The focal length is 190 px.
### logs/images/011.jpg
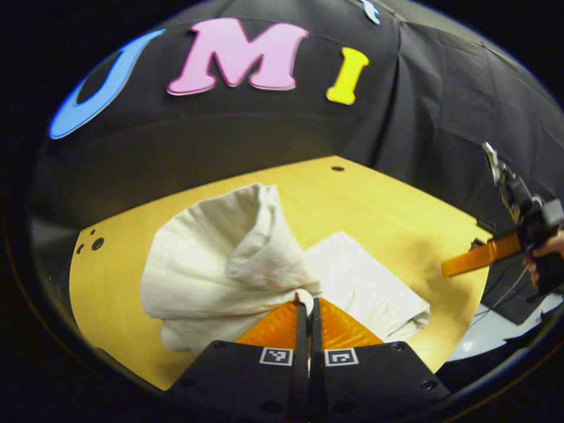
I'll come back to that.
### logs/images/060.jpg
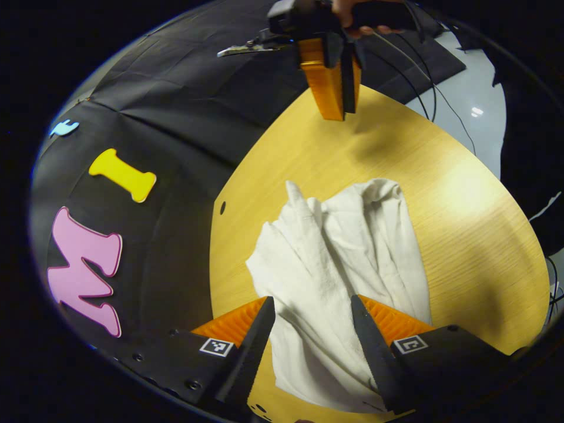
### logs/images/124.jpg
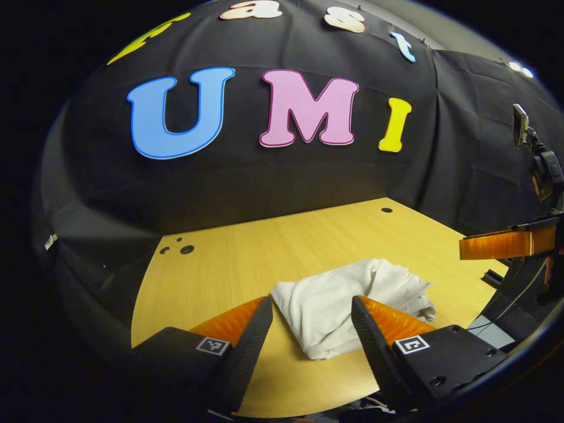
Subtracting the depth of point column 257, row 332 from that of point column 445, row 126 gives 54.4 cm.
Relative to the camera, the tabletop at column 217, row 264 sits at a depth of 51.0 cm.
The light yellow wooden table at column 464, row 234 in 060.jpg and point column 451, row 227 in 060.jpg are 1.6 cm apart.
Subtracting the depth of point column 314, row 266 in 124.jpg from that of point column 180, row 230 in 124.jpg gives 17.1 cm.
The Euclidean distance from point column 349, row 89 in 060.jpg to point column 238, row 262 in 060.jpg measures 45.7 cm.
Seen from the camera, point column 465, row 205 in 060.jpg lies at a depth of 10.9 cm.
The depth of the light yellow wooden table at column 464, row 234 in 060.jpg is 10.3 cm.
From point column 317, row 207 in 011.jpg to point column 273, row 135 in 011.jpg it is 30.0 cm.
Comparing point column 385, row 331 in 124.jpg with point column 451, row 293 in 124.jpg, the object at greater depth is point column 451, row 293 in 124.jpg.
